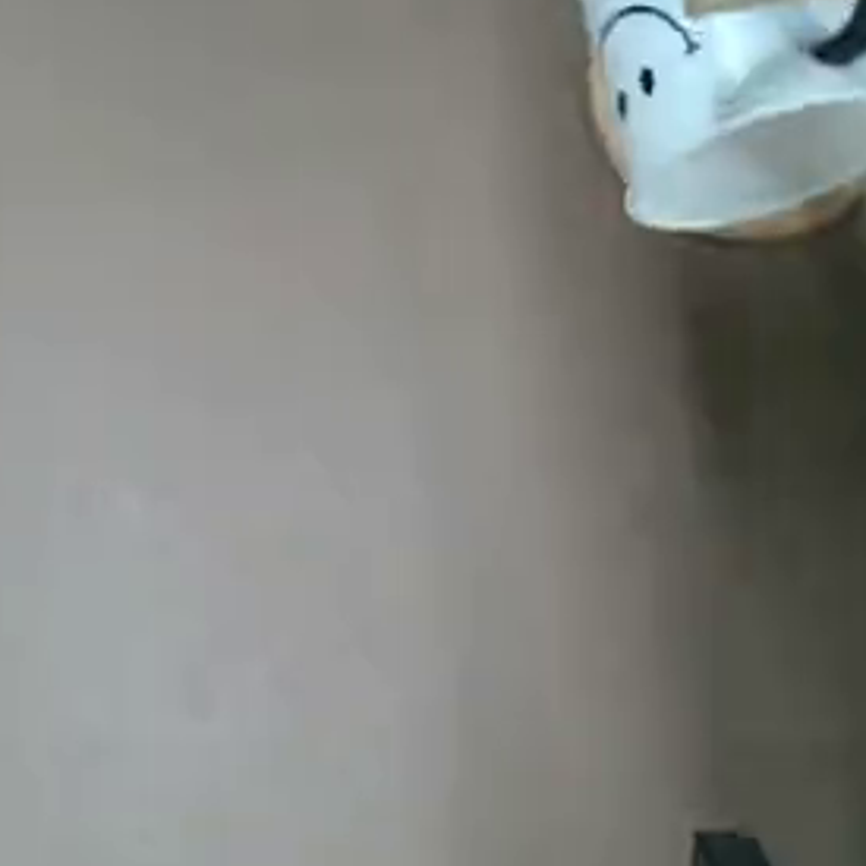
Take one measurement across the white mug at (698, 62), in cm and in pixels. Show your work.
Actual size ≈ 8.5 cm
Edge pixels: (593, 97), (850, 12)
Size in pixels = √((850 − 593)² + (97 − 12)²) = 271 px
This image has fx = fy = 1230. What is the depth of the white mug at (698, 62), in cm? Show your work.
Depth = focal length × actual size / size in pixels = 1230 × 8.5 / 271 = 38.6 cm
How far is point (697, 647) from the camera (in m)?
0.617
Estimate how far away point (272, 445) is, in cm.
60.1
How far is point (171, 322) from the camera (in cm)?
59.3
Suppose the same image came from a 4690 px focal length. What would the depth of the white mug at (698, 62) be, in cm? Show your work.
Depth = focal length × actual size / size in pixels = 4690 × 8.5 / 271 = 147.1 cm
